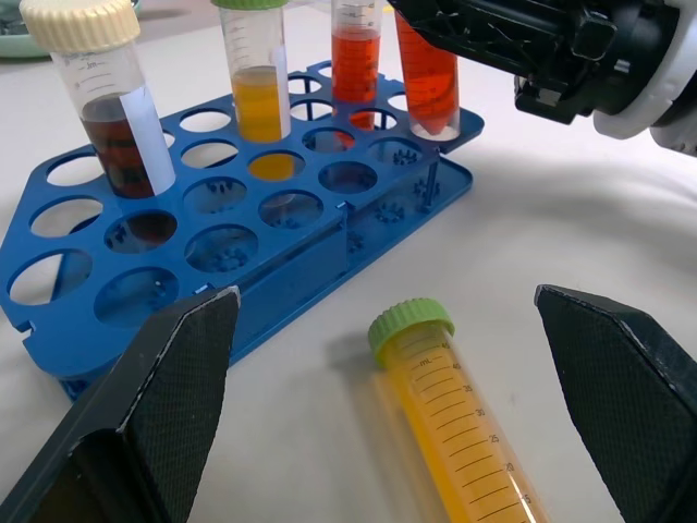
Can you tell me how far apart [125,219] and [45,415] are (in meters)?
0.08

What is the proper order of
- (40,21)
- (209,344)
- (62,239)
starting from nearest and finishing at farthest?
(209,344) < (40,21) < (62,239)

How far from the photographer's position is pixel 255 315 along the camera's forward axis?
0.597ft

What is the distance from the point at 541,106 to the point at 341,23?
0.12 metres

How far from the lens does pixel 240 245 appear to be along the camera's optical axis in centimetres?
18.3

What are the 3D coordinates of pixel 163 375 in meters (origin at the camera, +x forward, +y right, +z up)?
(0.065, -0.028, -0.017)

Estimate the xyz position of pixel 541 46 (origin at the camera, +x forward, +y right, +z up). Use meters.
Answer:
(0.168, 0.076, 0.085)

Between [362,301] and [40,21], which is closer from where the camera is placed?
[40,21]

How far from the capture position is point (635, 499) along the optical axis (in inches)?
2.68

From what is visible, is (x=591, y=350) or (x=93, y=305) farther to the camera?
(x=93, y=305)

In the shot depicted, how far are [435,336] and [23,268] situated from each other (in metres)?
0.16

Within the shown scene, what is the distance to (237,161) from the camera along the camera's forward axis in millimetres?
216

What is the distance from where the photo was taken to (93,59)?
0.487 feet

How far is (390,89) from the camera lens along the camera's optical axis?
27.6 cm

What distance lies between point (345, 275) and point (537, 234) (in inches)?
4.57

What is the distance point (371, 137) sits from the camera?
23.6 cm

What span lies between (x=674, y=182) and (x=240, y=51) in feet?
0.94

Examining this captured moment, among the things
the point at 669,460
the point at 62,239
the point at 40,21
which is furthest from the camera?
the point at 62,239

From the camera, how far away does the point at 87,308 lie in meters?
0.15

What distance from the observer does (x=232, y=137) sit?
231mm

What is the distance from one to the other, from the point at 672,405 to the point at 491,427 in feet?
0.30

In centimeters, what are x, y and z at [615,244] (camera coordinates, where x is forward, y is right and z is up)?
(24.3, 15.1, 1.0)

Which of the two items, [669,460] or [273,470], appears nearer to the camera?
[669,460]
